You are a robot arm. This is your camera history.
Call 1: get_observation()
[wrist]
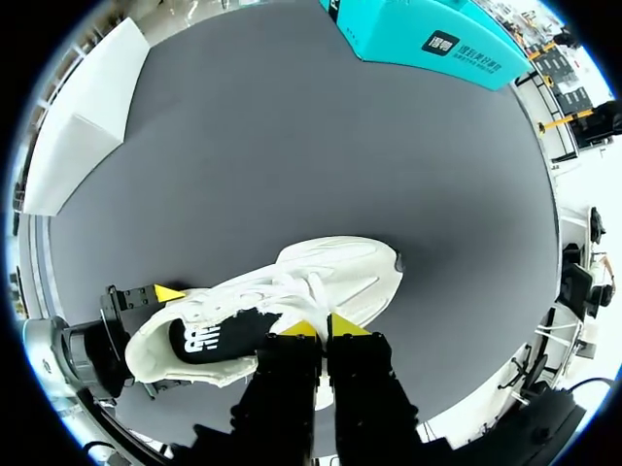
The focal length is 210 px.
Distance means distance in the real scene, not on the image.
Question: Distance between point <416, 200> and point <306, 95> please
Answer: Roughly 199 mm.

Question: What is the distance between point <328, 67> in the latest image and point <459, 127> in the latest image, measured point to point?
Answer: Just about 231 mm.

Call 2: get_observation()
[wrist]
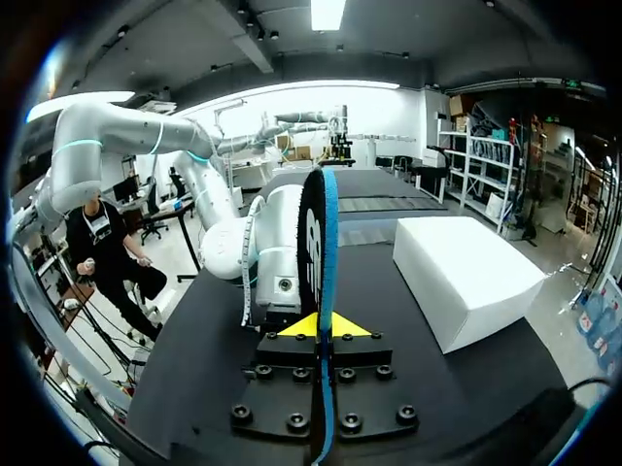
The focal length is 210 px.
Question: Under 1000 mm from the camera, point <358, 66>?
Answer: no

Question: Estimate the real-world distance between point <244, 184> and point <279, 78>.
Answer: ~2546 mm

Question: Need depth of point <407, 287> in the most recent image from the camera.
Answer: 517 mm.

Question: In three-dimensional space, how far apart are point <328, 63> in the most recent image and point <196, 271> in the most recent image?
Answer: My estimate is 4518 mm.

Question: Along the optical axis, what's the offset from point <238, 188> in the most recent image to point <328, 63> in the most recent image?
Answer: Estimated 626 mm.

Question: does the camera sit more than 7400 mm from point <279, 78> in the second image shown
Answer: no

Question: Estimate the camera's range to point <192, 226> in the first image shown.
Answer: 206 mm or so.

